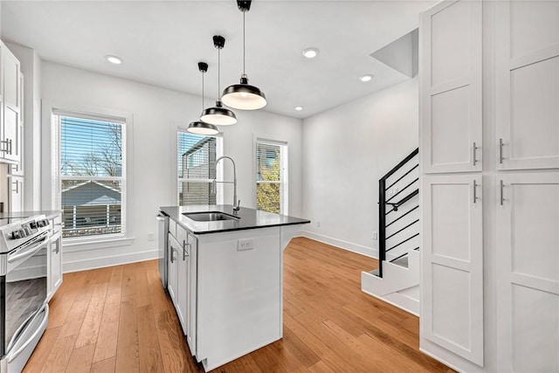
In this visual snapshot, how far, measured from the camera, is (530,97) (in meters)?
1.32

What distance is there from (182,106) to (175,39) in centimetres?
159

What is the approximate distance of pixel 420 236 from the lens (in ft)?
5.91

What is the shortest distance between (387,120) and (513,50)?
2.57 metres

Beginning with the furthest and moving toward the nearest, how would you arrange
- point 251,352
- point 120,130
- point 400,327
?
point 120,130 → point 400,327 → point 251,352

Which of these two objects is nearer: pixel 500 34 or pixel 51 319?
pixel 500 34

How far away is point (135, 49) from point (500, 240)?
393 centimetres

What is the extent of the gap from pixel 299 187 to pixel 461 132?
4237 millimetres

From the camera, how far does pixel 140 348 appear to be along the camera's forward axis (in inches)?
69.9

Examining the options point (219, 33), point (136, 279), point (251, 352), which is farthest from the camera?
point (136, 279)

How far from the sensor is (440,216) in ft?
5.50

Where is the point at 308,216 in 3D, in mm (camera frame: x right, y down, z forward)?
(692, 703, 5602)

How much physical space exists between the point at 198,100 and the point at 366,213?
364 centimetres

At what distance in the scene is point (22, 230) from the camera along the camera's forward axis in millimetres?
1636

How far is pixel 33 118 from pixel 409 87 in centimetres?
509

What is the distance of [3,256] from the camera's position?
55.0 inches

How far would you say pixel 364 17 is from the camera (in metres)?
2.29

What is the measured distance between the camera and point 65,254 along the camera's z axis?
10.7 feet

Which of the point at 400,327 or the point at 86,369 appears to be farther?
the point at 400,327

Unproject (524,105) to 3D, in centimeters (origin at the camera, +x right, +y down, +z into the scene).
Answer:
(138, -46, 134)

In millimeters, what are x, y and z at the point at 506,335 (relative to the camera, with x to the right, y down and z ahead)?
(1331, 877, 1391)

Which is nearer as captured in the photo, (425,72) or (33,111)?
(425,72)

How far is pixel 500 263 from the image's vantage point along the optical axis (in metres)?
1.41
